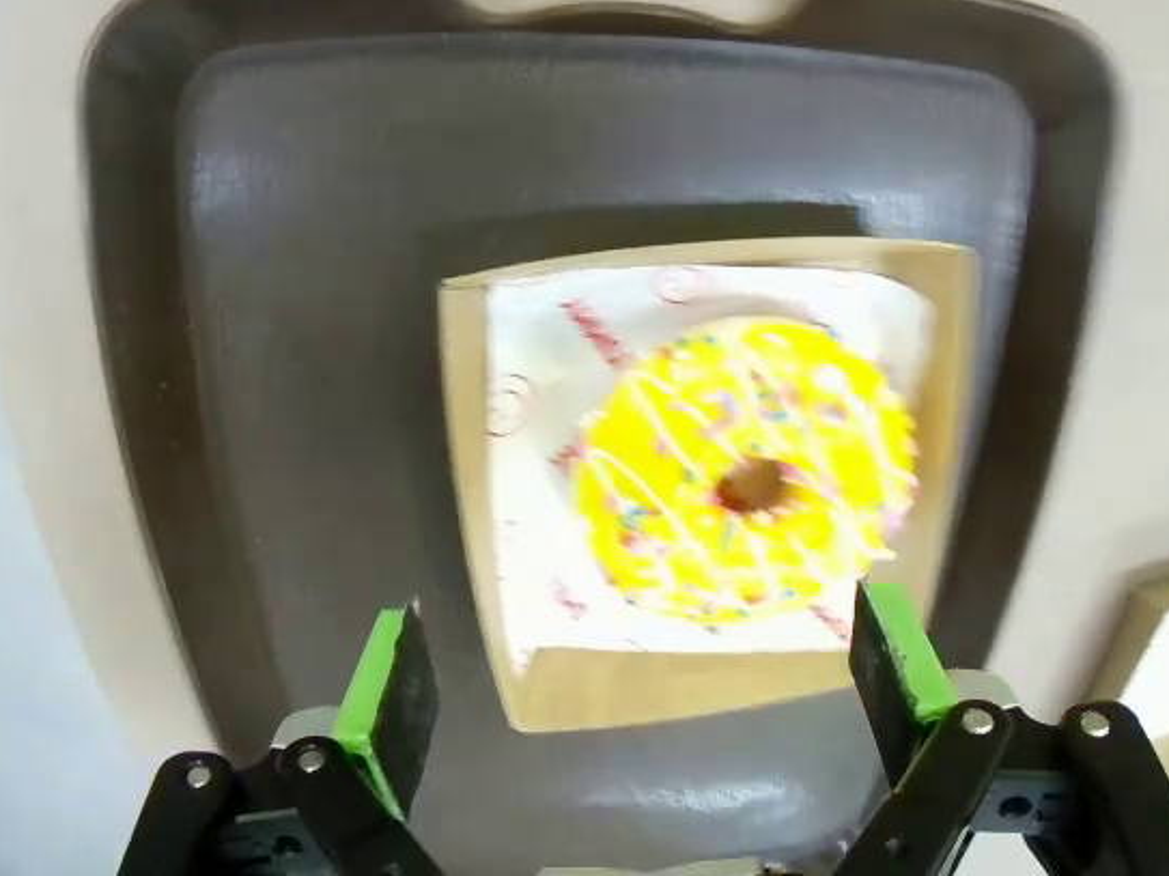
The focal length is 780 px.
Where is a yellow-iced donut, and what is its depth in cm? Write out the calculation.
Position in the image: (748, 468)
Opposite edges: (595, 551), (892, 390)
Size in pixels = sqrt((892 - 595)**2 + (551 - 390)**2) = 338 px
Actual size ~ 9.0 cm
Distance = focal length * actual size / size in pixels = 780 * 9.0 / 338 = 20.8 cm
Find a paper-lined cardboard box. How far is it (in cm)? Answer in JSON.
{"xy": [941, 403], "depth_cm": 20.8}
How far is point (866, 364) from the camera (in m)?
0.197
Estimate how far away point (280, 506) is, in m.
0.227
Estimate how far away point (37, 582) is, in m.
0.228
